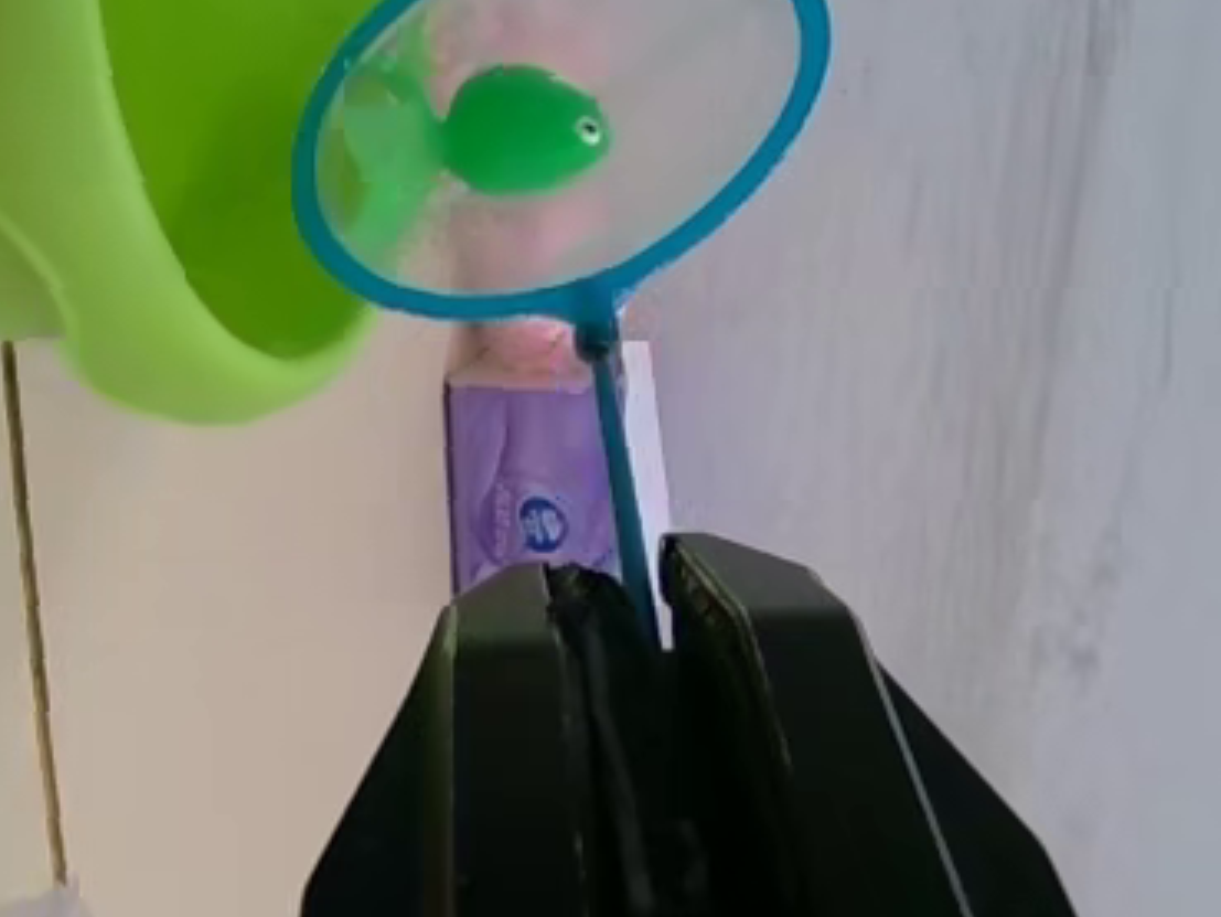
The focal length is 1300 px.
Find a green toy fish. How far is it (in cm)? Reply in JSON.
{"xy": [524, 130], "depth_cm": 16.1}
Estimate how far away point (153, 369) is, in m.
0.160
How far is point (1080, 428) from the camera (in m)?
0.573
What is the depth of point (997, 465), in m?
0.586
